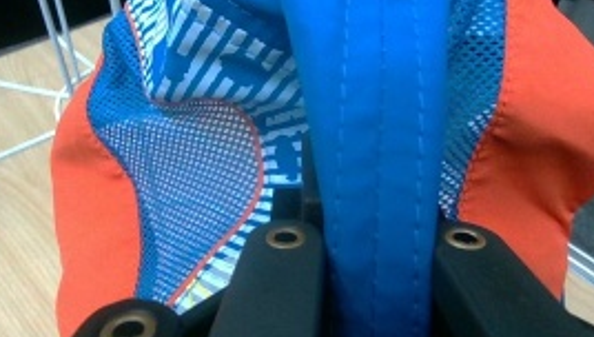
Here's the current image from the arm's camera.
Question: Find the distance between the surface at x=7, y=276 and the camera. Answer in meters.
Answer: 0.46 meters

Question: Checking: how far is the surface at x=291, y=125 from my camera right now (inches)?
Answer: 5 inches

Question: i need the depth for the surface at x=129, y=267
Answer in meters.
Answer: 0.14 meters

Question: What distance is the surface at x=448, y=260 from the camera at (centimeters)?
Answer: 7 centimeters

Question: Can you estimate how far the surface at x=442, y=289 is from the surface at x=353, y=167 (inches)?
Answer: 1 inch

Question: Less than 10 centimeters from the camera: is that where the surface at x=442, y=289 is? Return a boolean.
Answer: true

